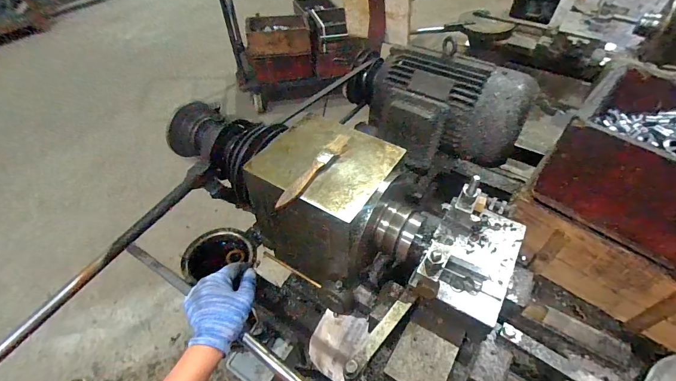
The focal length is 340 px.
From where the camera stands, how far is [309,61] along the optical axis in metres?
2.190

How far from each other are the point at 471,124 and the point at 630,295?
15.24 inches

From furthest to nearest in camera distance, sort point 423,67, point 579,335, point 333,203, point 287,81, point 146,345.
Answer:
1. point 287,81
2. point 146,345
3. point 423,67
4. point 579,335
5. point 333,203

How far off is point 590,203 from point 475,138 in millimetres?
215

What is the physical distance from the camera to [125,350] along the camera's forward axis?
1.269 m

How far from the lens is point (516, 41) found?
117.7cm

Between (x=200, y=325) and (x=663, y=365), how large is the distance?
0.584m

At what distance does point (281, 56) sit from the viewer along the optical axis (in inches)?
84.91

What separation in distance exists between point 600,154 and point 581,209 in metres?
0.100

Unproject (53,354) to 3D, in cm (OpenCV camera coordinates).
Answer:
(-97.5, 56.1, 116.7)

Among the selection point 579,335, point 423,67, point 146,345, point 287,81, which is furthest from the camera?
point 287,81

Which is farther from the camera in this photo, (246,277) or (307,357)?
(307,357)

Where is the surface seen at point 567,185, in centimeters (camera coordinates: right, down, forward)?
(35.9, -0.9, 53.0)

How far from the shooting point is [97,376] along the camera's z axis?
1193 millimetres

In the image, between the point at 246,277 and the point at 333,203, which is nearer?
the point at 333,203

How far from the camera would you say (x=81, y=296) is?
125.0 cm

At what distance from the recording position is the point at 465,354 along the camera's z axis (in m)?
0.437

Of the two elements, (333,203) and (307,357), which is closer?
(333,203)

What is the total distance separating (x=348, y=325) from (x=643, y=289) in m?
0.478

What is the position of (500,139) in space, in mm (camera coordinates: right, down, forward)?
(301, -95, 628)

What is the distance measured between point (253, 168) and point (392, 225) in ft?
0.660

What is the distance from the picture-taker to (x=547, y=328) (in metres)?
0.495

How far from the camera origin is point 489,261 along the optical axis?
1.541 ft
